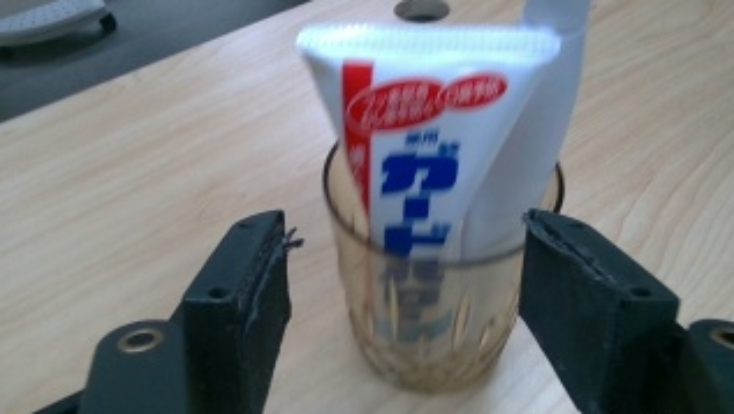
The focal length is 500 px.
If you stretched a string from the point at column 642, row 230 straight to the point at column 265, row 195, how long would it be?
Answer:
Around 21.1 centimetres
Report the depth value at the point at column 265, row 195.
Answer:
Around 29.9 centimetres
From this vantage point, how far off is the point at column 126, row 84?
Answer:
Around 38.6 centimetres
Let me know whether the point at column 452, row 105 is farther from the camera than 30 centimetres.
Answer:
No
